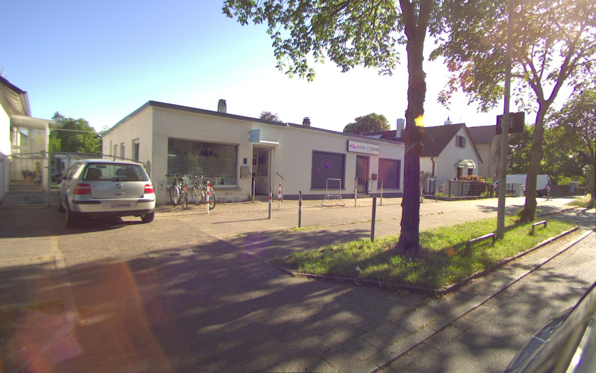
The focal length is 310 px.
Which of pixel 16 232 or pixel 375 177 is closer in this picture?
pixel 16 232

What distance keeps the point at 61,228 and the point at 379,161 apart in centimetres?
1638

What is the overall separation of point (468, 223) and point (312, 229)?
201 inches

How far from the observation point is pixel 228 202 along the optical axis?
40.3 ft

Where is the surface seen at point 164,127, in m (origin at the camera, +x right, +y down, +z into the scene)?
(-4.57, -1.87, 10.86)

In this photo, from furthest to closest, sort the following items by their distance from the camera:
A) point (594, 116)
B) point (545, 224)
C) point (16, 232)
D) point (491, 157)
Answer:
point (491, 157) → point (594, 116) → point (545, 224) → point (16, 232)

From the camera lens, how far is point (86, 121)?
7757 centimetres

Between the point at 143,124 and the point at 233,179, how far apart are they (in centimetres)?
396

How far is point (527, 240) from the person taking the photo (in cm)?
721

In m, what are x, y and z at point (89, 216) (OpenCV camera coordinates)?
(-4.43, 0.71, 6.69)

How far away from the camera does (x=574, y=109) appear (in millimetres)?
21925

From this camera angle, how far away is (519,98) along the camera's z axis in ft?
40.2

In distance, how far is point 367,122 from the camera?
74.4 m

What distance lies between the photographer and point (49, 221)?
6903 millimetres

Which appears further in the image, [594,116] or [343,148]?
[594,116]

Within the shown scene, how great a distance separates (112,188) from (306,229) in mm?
4380

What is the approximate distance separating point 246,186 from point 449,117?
23.9 metres

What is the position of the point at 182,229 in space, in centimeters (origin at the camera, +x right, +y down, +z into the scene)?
(-246, 100, 683)

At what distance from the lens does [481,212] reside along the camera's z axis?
1305 cm

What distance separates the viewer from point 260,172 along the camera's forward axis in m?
15.4

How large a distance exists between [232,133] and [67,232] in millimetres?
7375

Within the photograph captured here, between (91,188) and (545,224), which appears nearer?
(91,188)

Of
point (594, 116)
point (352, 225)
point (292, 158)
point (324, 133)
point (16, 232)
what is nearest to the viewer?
point (16, 232)
